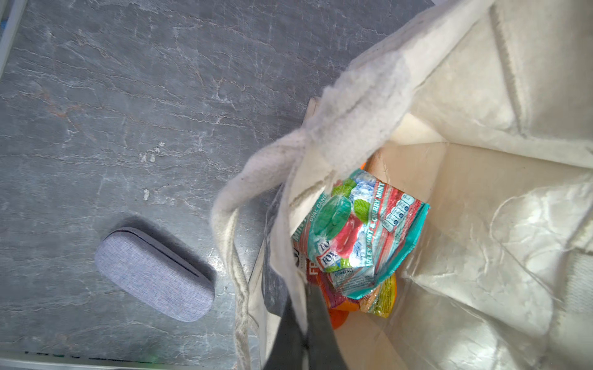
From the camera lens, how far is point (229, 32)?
0.29 meters

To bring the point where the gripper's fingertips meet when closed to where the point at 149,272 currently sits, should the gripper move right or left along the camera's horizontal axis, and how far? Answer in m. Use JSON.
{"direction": "left", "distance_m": 0.195}

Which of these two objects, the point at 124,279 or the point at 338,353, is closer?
the point at 338,353

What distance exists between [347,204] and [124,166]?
292 millimetres

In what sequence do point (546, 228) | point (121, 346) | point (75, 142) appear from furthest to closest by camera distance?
point (121, 346) → point (75, 142) → point (546, 228)

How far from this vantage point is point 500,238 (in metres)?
0.20

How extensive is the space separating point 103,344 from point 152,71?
378mm

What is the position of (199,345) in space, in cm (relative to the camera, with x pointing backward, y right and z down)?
(-35.3, -17.2, 26.0)

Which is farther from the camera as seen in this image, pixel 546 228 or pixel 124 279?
pixel 124 279

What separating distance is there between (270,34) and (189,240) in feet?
1.02

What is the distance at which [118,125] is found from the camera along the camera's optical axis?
26.8 centimetres

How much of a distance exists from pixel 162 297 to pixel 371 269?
27.6 cm

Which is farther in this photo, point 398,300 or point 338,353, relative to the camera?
point 398,300

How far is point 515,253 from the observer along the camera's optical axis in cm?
19.1

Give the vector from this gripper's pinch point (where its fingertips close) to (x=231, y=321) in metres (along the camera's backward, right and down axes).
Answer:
(-0.250, -0.113, 0.164)

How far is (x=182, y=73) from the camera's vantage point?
28.2 cm

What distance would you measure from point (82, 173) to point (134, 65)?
0.474ft

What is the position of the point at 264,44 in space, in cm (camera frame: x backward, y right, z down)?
(-30.7, -5.2, -19.0)

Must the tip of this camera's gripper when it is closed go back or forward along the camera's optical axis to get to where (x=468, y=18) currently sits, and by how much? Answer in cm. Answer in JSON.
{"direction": "back", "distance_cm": 2.3}

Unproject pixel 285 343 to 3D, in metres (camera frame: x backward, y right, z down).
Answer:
(-0.064, -0.005, 0.047)

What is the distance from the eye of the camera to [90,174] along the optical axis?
0.872 feet

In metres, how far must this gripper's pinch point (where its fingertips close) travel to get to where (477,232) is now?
0.23

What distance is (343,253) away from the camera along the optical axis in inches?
8.45

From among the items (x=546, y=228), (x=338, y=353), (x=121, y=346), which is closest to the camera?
(x=338, y=353)

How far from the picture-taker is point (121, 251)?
10.17 inches

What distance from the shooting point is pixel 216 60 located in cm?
29.1

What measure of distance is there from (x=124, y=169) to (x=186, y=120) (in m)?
0.10
